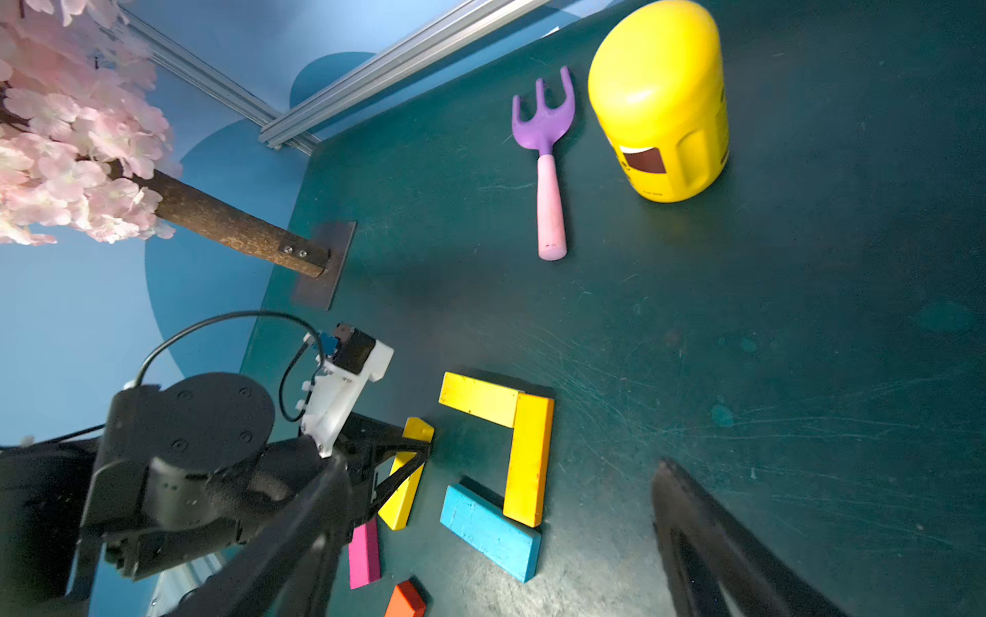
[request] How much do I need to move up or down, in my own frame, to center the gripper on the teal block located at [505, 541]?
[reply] down by 0.19 m
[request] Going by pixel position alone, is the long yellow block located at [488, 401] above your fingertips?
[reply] yes
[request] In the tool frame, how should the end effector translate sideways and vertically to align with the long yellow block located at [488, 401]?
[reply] left by 0.01 m, down by 0.13 m
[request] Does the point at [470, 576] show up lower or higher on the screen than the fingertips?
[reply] lower
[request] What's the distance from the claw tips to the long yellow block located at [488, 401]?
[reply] 0.23 m
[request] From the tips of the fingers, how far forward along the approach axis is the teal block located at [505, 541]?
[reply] 0.10 m
